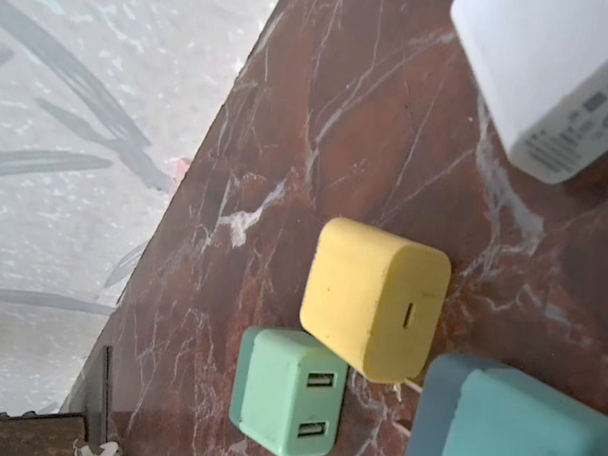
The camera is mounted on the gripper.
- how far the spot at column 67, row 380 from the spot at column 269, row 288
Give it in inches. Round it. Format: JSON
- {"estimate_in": 22}
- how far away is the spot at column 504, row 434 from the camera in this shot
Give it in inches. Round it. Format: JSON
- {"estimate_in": 4}
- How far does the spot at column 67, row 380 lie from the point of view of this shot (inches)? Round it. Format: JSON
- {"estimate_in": 28}
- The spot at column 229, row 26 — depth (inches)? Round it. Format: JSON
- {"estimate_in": 14}
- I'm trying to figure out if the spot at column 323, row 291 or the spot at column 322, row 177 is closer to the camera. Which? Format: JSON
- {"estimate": "spot at column 323, row 291"}
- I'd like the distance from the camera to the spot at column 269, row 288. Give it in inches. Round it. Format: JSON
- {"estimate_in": 10}
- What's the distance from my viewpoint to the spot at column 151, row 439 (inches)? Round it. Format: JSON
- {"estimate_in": 15}
